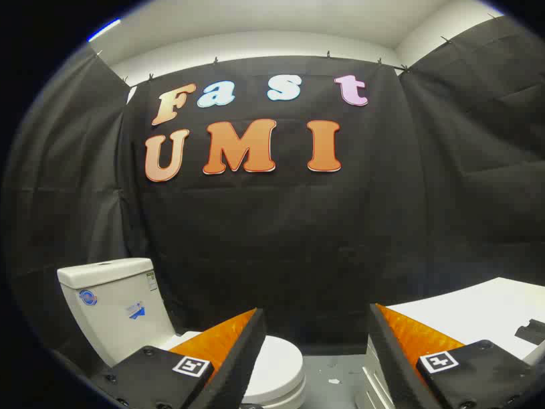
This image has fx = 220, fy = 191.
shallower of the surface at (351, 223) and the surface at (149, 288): the surface at (149, 288)
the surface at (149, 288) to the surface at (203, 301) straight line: 638 mm
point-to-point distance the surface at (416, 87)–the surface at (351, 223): 1156 mm
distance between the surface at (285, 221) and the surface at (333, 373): 980 mm
